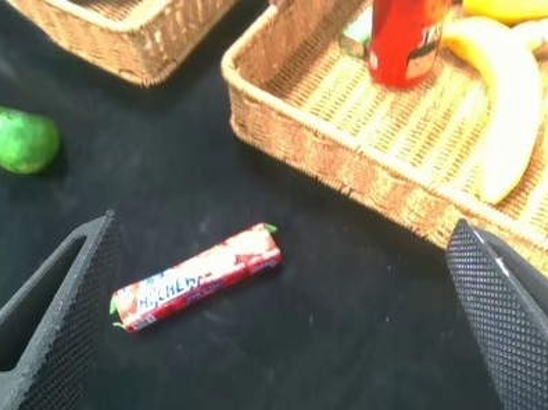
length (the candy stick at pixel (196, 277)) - 5.0 inches
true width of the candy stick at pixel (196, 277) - 1.2 inches
